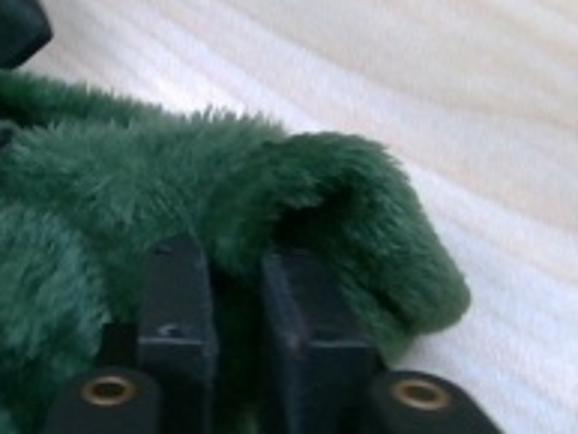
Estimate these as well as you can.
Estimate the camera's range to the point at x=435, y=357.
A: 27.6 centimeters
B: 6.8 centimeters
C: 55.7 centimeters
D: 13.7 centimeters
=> D
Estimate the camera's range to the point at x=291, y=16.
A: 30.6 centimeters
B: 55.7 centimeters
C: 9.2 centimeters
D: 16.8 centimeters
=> D
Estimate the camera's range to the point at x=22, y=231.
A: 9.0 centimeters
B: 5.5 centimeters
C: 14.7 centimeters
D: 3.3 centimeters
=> A
